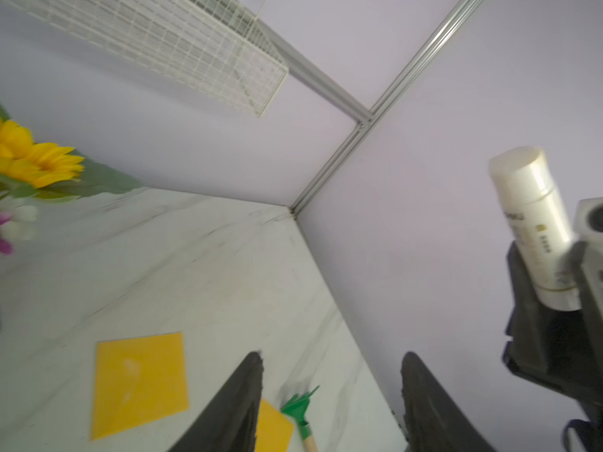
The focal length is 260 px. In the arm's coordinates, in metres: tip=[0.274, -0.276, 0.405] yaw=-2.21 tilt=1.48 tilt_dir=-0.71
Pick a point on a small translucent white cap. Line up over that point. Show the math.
Small translucent white cap: pixel (518, 169)
Spot straight below the gripper: below the image
Error right in the image ≈ 0.035 m
Error up in the image ≈ 0.060 m
Image right, in the arm's axes = (cos(yaw), sin(yaw)) = (cos(-2.21), sin(-2.21)) = (-0.597, -0.803)
Image up, in the arm's axes = (-sin(yaw), cos(yaw)) = (0.803, -0.597)
Move = error right × image right + error up × image up = 0.035 × (-0.597, -0.803) + 0.060 × (0.803, -0.597) = (0.027, -0.064) m
Goal = tip + move = (0.274, -0.276) + (0.027, -0.064) = (0.301, -0.340) m
Length of the move = √(0.027² + (-0.064)²) = 0.069 m
Lined up before moving (within 0.02 m)? 0.069 ≥ 0.02, so no
